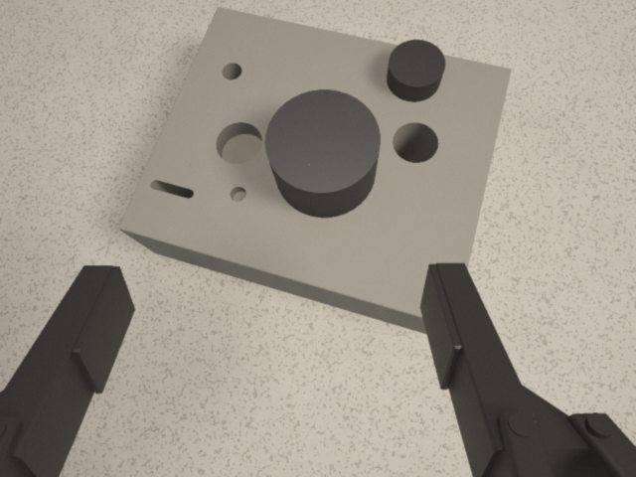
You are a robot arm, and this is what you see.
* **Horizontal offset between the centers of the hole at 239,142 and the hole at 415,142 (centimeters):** 9 centimeters
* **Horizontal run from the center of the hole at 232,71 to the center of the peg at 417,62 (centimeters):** 10 centimeters
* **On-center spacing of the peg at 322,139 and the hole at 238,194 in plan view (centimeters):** 5 centimeters
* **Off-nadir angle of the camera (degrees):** 17 deg
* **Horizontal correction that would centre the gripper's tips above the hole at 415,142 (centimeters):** 11 centimeters
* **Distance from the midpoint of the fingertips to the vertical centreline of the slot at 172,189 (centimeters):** 10 centimeters
